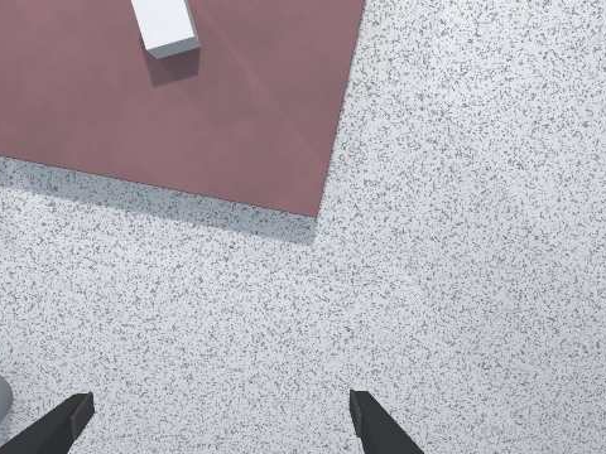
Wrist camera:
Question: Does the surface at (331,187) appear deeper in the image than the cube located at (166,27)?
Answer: yes

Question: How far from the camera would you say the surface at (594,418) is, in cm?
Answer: 41.2 centimetres

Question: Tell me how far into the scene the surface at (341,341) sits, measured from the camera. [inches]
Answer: 15.0 inches

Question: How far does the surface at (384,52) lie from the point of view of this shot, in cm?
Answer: 34.2 centimetres

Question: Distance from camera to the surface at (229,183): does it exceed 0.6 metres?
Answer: no

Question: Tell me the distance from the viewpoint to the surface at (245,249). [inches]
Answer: 14.1 inches

